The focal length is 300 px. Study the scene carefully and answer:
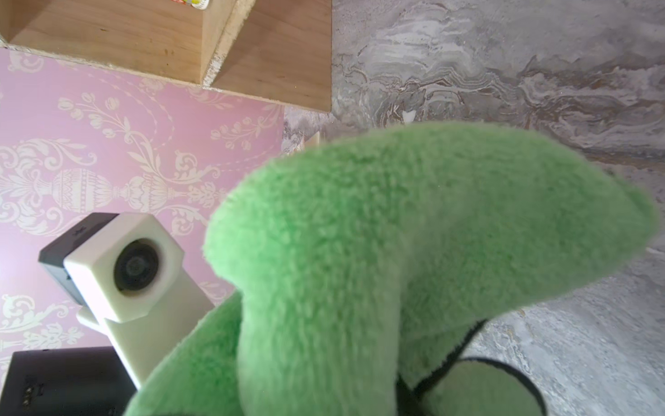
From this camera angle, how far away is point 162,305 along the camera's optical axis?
14.5 cm

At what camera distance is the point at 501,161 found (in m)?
0.080

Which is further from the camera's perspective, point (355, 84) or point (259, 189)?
point (355, 84)

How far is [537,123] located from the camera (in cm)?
26.6

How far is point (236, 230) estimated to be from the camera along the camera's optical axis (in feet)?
0.195

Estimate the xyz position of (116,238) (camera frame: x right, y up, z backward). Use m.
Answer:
(-0.094, -0.012, -0.122)

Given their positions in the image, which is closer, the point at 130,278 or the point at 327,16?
the point at 130,278

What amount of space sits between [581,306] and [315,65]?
44.2 cm

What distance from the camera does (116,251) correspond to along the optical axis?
4.73 inches

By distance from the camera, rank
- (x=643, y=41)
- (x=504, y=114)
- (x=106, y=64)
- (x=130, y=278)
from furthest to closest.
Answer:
(x=106, y=64) > (x=504, y=114) > (x=643, y=41) > (x=130, y=278)

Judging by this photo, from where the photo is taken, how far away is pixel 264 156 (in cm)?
76.9

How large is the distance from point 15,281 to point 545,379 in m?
0.807

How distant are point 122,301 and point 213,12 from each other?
0.331 meters

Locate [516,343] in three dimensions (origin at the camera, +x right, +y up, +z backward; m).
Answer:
(0.147, -0.102, -0.273)

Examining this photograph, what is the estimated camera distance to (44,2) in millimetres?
305

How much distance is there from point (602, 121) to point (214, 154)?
2.173ft

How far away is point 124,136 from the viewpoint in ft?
1.915

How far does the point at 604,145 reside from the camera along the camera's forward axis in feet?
0.765

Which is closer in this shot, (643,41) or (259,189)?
(259,189)

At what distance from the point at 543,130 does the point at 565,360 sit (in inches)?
6.33

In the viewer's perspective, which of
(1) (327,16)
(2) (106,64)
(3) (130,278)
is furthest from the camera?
(1) (327,16)

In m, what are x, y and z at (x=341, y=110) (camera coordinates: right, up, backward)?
(0.011, 0.149, -0.496)

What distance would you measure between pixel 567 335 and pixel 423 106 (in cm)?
23.3
